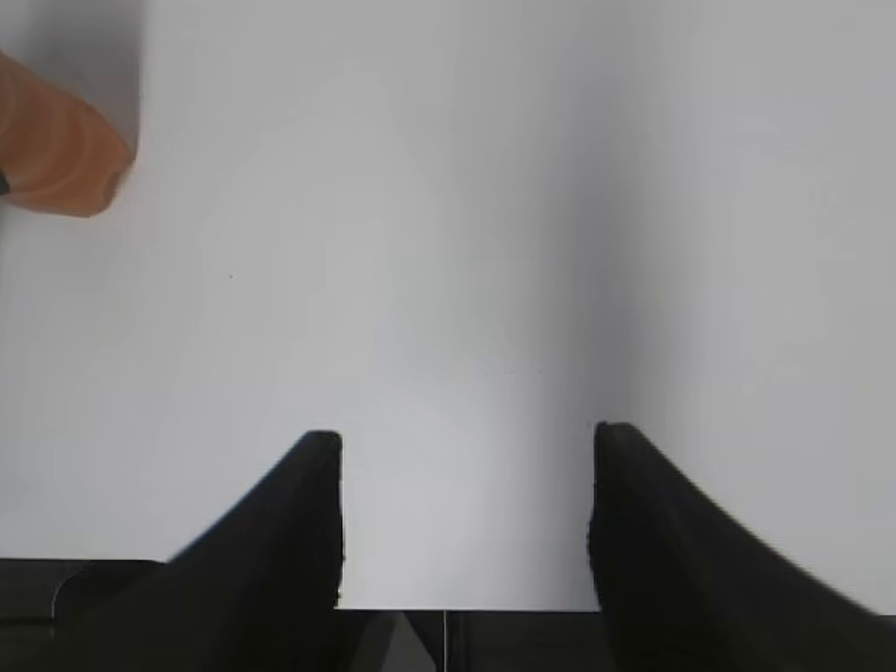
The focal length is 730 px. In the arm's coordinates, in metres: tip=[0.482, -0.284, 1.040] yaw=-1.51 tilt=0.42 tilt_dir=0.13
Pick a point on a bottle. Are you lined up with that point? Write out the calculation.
Bottle: pixel (54, 142)
Spot straight below the gripper: (475, 379)
Offset right in the image ~ -0.182 m
Offset up in the image ~ 0.107 m
Image right, in the arm's axes = (cos(yaw), sin(yaw)) = (cos(-1.51), sin(-1.51)) = (0.061, -0.998)
Image up, in the arm's axes = (-sin(yaw), cos(yaw)) = (0.998, 0.061)
Move = offset right * image right + offset up * image up = -0.182 * (0.061, -0.998) + 0.107 * (0.998, 0.061) = (0.096, 0.188) m
Target = tip + move = (0.482, -0.284) + (0.096, 0.188) = (0.578, -0.096) m
Distance to move = sqrt(0.096**2 + 0.188**2) = 0.211 m
Lined up (within 0.02 m)? 0.211 >= 0.02, so no
